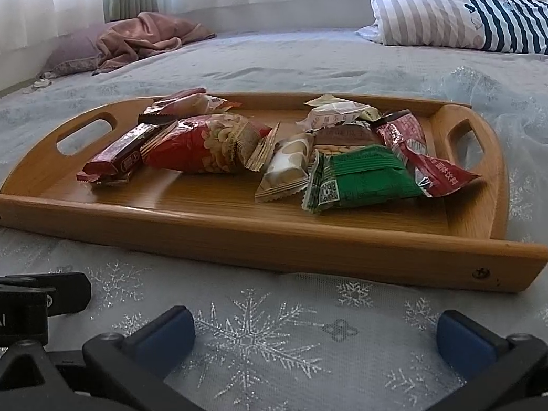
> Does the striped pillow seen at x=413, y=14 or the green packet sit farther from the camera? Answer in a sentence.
The farther one is the striped pillow.
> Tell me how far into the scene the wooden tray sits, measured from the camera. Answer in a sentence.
It's roughly 16.0 cm from the lens.
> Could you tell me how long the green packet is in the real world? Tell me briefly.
around 5.7 cm
